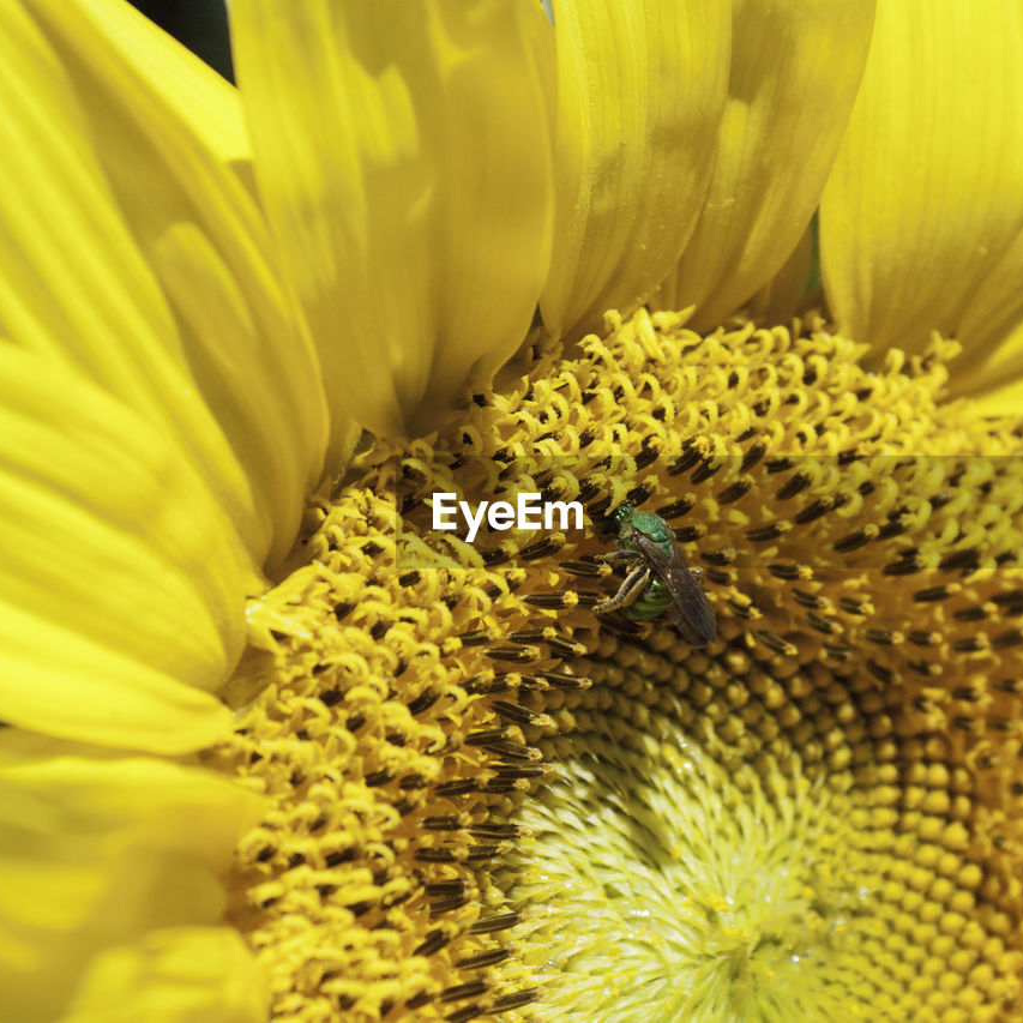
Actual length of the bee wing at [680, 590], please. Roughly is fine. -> 10 millimeters
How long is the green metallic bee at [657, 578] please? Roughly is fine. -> 13 millimeters
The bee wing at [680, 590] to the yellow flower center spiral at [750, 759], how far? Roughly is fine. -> 26 millimeters
